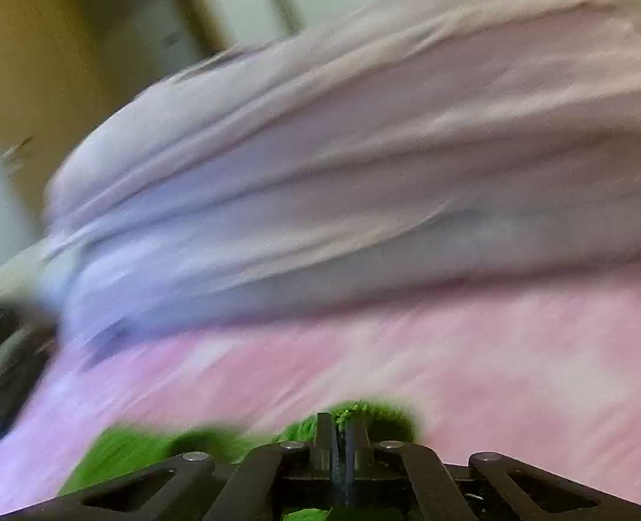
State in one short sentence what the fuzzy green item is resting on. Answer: The fuzzy green item is resting on the pink and white fabric.
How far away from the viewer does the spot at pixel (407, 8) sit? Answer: About 30.7 cm from the camera.
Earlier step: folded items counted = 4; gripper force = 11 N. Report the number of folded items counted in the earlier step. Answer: 4 items
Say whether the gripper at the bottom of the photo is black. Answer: Yes, it is black.
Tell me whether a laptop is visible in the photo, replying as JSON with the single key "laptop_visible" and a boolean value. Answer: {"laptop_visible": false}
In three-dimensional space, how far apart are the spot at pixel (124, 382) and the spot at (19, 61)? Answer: Somewhere around 215.3 cm.
